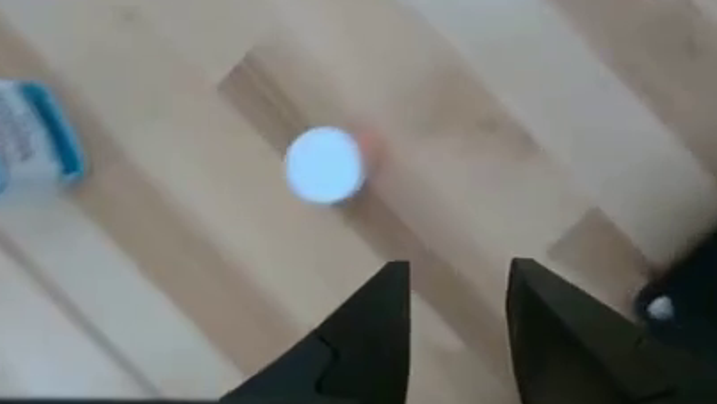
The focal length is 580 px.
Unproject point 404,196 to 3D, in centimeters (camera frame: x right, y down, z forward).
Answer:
(2.2, -0.2, 26.7)

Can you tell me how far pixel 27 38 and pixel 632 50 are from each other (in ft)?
0.913

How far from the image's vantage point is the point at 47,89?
0.281 metres

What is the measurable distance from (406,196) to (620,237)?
0.328 feet

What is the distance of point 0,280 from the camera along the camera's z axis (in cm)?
30.2

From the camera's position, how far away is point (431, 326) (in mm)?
275

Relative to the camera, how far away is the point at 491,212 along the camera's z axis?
263 millimetres

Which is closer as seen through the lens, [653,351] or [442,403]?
[653,351]

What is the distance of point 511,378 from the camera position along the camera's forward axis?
27.3 cm

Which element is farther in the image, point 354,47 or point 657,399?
point 354,47

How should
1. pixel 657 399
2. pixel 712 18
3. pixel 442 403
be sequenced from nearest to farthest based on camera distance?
pixel 657 399 → pixel 712 18 → pixel 442 403

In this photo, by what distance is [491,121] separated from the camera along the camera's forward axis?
0.842 ft

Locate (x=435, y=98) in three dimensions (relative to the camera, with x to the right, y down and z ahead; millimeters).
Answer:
(35, -47, 259)

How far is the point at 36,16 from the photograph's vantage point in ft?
0.917

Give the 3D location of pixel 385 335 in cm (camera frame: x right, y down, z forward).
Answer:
(0.4, 1.7, 7.4)

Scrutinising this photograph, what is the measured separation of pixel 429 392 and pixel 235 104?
16.5cm

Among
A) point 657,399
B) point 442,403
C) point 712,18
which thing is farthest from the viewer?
point 442,403

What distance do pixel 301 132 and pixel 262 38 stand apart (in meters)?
0.046

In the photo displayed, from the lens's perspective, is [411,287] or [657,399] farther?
[411,287]

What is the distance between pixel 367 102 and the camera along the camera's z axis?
263 mm

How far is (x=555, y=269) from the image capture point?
0.262 metres

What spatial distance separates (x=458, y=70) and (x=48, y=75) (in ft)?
0.630

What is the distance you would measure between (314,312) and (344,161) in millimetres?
102
